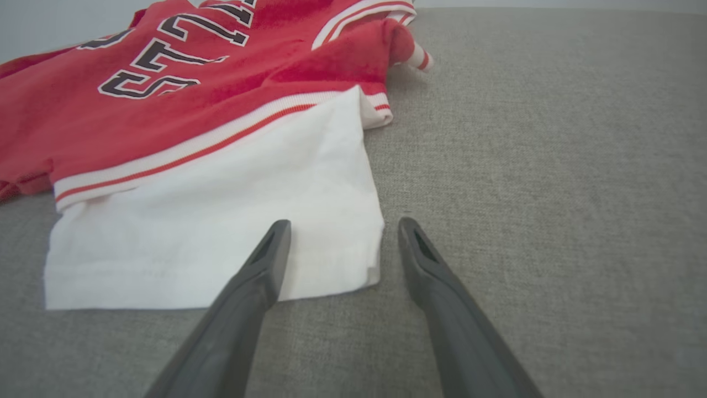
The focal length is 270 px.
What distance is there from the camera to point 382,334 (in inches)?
3.60

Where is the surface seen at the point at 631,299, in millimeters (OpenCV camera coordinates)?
(96, 28, 89)

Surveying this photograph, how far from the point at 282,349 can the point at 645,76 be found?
259 millimetres

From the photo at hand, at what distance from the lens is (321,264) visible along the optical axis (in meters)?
0.105

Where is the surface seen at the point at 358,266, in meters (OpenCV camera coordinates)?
(0.001, 0.017, 0.101)

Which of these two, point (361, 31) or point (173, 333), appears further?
point (361, 31)

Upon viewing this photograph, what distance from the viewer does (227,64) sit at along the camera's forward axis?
19.5 cm

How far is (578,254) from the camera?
99 millimetres

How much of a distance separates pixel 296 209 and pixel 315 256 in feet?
0.079

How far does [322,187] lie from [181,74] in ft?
0.539

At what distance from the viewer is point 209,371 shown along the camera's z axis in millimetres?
56

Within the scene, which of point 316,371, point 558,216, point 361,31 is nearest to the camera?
point 316,371

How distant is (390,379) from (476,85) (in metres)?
0.165

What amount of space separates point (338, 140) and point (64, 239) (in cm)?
12.6

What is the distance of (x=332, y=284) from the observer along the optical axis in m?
0.100

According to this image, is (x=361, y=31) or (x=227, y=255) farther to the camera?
(x=361, y=31)

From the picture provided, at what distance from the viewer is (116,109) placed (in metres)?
0.169

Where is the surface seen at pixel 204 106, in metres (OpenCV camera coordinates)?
(-0.087, -0.065, 0.155)

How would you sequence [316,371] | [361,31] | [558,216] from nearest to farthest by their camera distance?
[316,371] → [558,216] → [361,31]

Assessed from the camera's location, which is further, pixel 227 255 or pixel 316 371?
pixel 227 255

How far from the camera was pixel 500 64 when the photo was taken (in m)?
0.176

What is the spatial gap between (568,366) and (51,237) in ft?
0.678

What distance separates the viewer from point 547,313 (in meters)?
0.090
